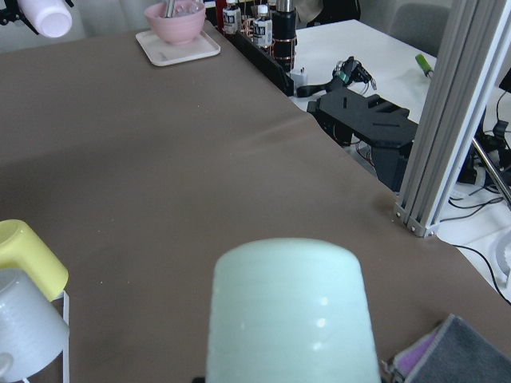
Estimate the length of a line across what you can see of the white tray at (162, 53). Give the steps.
Actual span ≈ 25.5 cm
Edges: (142, 48), (219, 48)
Apparent span = 219 - 142 = 77 px
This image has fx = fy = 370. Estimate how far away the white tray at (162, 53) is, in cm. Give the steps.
Depth = focal length × actual span / apparent span = 370 × 25.5 / 77 = 122.5 cm
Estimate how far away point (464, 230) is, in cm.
70.2
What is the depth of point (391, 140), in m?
0.724
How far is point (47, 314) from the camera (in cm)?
35.5
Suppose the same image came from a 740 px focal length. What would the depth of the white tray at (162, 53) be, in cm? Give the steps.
Depth = focal length × actual span / apparent span = 740 × 25.5 / 77 = 245.1 cm
